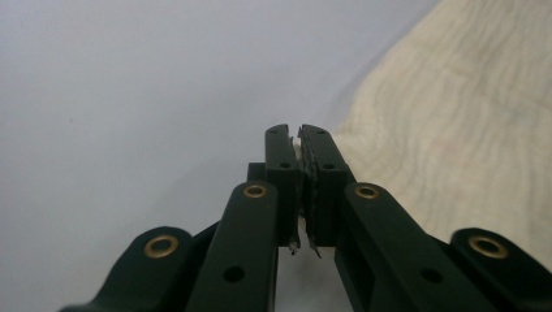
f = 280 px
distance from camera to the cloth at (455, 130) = 158 millimetres
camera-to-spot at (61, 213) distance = 116 millimetres
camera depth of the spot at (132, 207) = 121 millimetres
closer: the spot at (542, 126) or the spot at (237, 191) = the spot at (237, 191)
